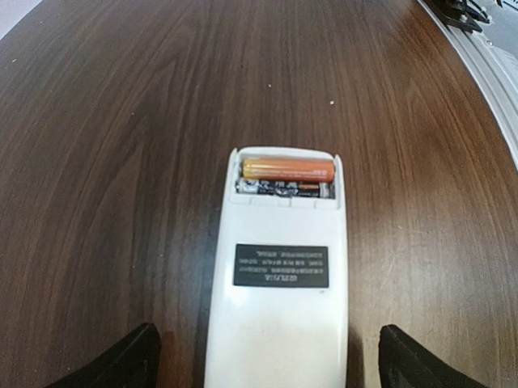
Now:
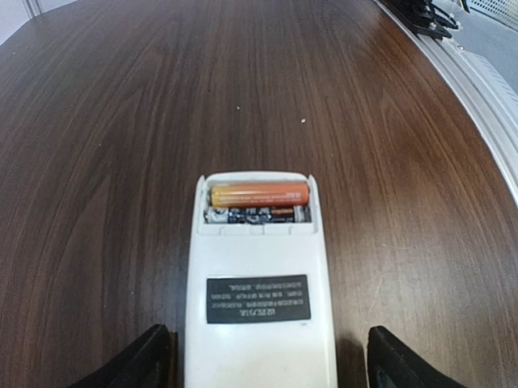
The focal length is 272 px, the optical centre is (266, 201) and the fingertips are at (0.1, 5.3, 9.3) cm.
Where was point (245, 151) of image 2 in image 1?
[275, 128]
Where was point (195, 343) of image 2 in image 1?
[221, 303]
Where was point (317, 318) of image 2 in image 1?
[334, 287]
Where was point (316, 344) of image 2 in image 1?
[332, 311]
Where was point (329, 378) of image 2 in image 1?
[341, 342]
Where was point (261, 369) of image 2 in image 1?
[279, 331]
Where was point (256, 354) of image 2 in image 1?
[276, 316]
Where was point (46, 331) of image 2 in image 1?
[74, 289]
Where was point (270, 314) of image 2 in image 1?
[292, 280]
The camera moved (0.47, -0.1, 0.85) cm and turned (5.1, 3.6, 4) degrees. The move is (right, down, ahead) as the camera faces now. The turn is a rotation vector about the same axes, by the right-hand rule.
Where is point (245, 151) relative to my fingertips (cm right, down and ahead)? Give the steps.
Same point in image 1: (275, 128)
Lens distortion: small
With the camera's turn undone = (275, 128) rotated by (-5.1, -3.6, -4) degrees = (254, 154)
Disparity in x = 254 - 245 = 9 px, too small to triangulate
Depth ~ 14.9 cm
Right of the camera = (x - centre x) * depth / focal length = (245 - 266) * 14.9 / 272 = -1.2 cm
Down from the camera = (y - centre y) * depth / focal length = (151 - 201) * 14.9 / 272 = -2.7 cm
From the fingertips = (right, down, depth) - fingertips = (-1.2, -2.7, 14.9) - (0.1, 5.3, 9.3) = (-1.3, -8.0, 5.6) cm
Between the fingers? no
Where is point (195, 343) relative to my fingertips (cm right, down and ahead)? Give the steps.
Same point in image 1: (221, 303)
Lens distortion: too large to triangulate
Depth ~ 8.3 cm
Right of the camera ~ -2.4 cm
Down from the camera ~ 4.9 cm
From the fingertips = (right, down, depth) - fingertips = (-2.4, 4.9, 8.3) - (0.1, 5.3, 9.3) = (-2.5, -0.4, -1.0) cm
Between the fingers? maybe
